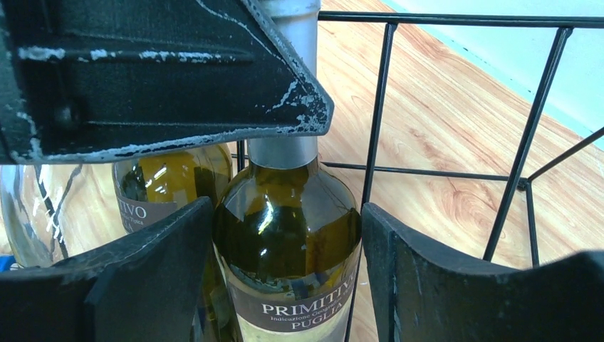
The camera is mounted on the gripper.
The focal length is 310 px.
- Is the point at 215,297 less than 20 in out from the lens? Return a boolean.
- True
- closest to cam between the point at 248,68 and the point at 526,227?
- The point at 248,68.
- Find the depth of the labelled bottle seen at 288,235. If it isn't there, say "absent".
- ~4.8 in.
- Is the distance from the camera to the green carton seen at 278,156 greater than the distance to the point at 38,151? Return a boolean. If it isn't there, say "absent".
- absent
